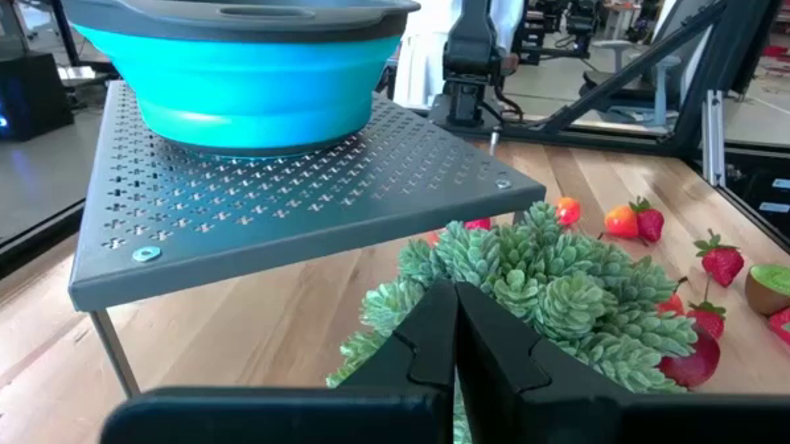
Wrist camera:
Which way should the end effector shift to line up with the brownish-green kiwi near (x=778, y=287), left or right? Right
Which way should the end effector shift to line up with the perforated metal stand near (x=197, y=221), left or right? Left
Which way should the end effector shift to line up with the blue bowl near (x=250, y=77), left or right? Left
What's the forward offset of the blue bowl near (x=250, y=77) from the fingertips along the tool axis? 12.6 cm
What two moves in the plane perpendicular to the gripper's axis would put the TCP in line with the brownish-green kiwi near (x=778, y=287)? Right 31.1 cm; down 11.6 cm
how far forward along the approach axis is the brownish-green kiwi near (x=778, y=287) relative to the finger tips 23.9 cm
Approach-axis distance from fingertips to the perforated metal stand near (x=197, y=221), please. 8.8 cm
